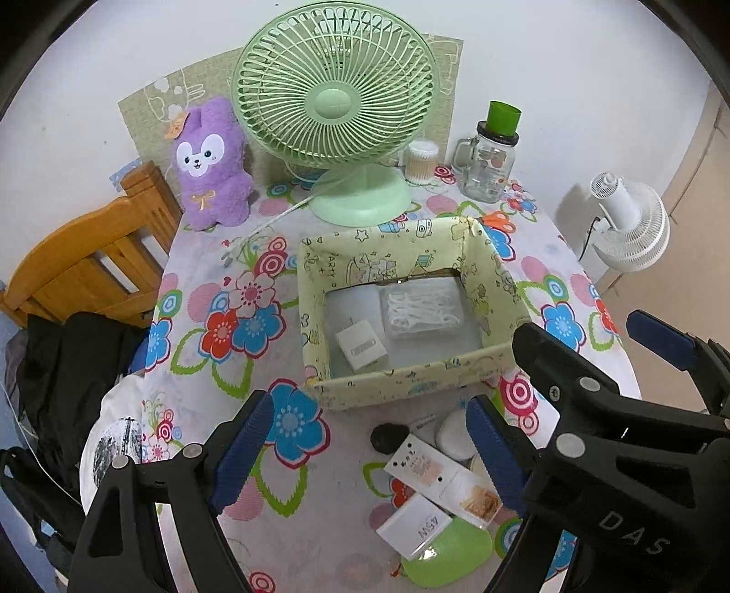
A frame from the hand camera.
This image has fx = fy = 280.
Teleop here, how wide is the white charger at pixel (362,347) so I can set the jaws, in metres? Approx. 0.039 metres
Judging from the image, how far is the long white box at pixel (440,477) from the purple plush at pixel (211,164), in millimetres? Approx. 504 millimetres
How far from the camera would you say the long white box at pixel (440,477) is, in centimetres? Approx. 22.6 centimetres
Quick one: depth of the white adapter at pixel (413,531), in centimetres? Approx. 19.5 centimetres
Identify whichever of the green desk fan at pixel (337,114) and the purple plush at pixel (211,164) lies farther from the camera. The purple plush
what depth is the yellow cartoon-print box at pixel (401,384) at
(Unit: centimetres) Approx. 21.8 centimetres
